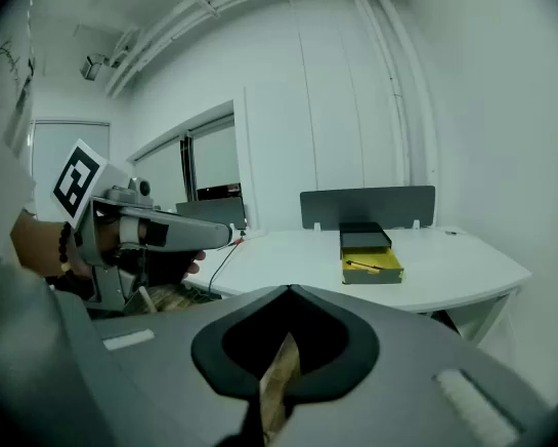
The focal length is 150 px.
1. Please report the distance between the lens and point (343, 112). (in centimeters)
Somewhere near 77.2 centimeters.
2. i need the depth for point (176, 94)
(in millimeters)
Looks like 1145 millimeters.
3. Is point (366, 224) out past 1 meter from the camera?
Nope.
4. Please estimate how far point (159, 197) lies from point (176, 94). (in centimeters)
About 128.3 centimeters.
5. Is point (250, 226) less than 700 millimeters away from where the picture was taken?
Nope.
